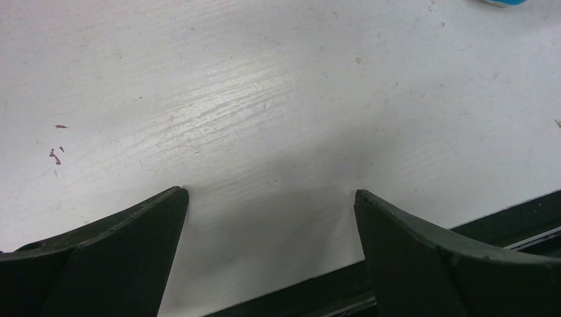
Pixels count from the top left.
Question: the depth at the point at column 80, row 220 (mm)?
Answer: 151

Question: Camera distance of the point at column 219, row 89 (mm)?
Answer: 151

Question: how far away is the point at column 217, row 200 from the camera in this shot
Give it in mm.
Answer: 155

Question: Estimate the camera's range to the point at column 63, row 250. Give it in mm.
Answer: 69

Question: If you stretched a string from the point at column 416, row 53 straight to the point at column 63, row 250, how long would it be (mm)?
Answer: 175

